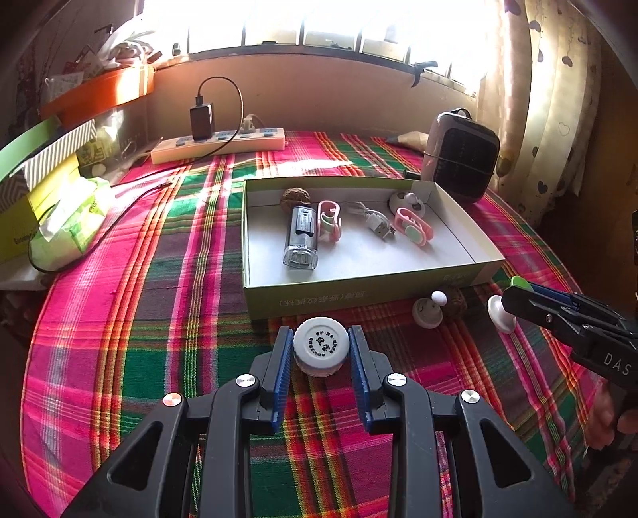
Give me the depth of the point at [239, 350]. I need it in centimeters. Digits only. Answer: 15
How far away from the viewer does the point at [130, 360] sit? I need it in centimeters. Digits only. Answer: 13
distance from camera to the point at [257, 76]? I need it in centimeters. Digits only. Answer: 43
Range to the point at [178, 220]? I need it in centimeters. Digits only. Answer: 24
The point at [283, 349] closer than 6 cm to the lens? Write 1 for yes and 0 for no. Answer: 0
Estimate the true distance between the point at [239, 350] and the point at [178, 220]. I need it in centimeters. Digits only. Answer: 17
